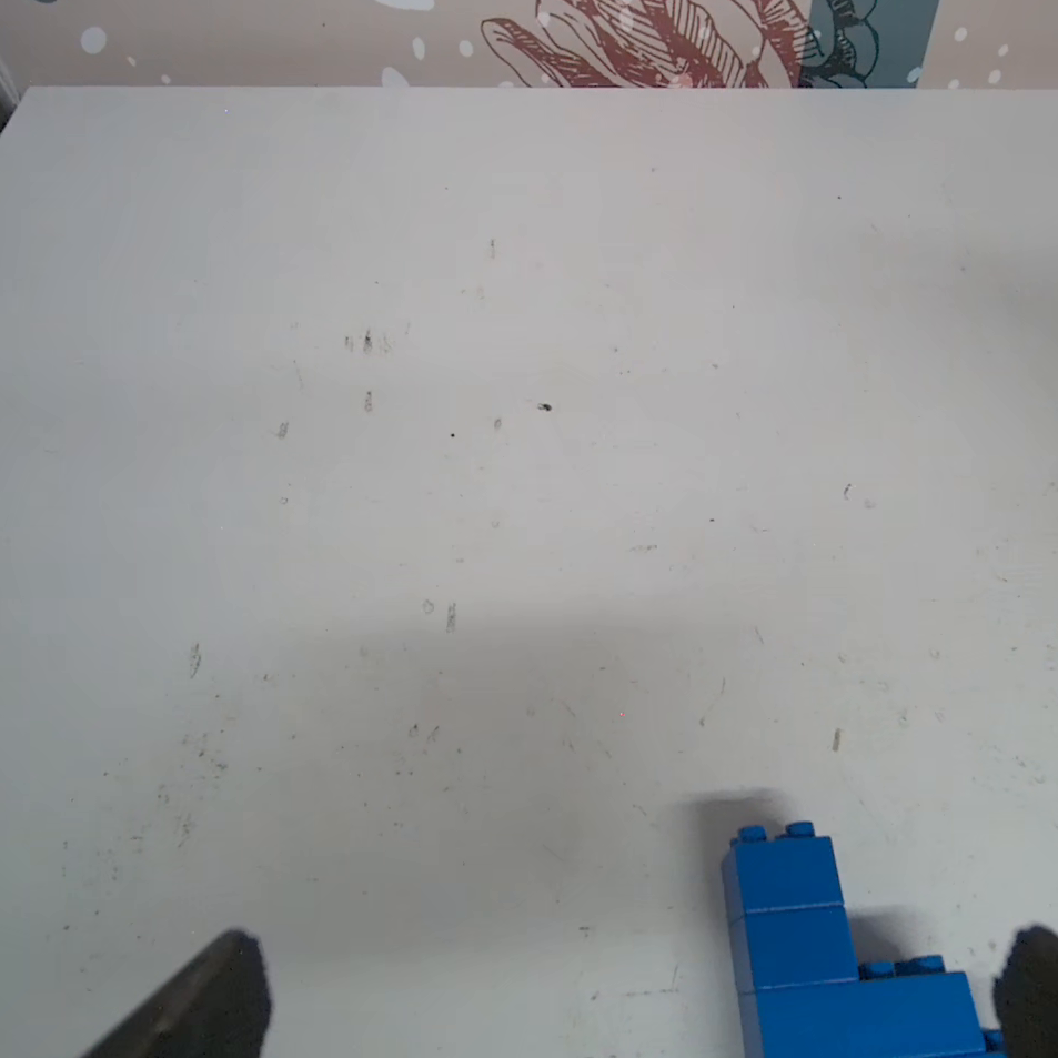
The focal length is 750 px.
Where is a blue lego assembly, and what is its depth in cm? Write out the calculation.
Location: (837, 1018)
Endpoints: (744, 1043), (975, 1013)
Size in the image = √((975 − 744)² + (1043 − 1013)²) = 233 px
Actual size ≈ 6.6 cm
Depth = focal length × actual size ÷ size in the image = 750 × 6.6 ÷ 233 = 21.2 cm
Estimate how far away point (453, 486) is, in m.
0.34
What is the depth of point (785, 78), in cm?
53.1
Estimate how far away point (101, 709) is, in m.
0.28
